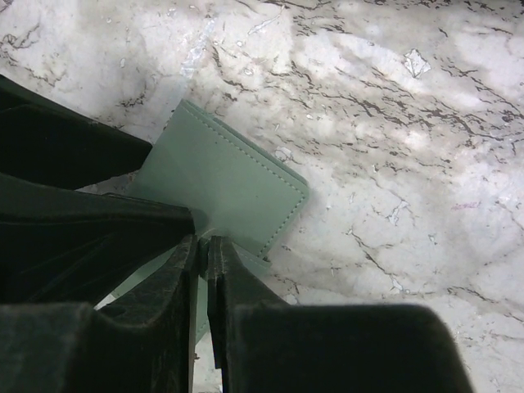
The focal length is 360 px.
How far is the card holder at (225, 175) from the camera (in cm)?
17.3
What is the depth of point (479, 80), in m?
0.146
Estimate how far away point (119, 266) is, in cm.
14.4
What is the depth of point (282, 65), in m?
0.167
